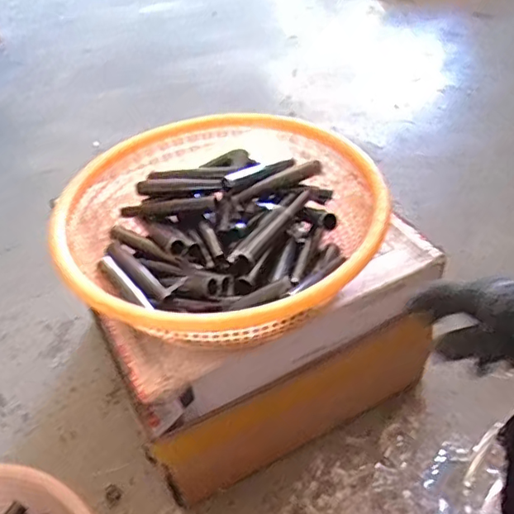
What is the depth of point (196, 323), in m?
0.665
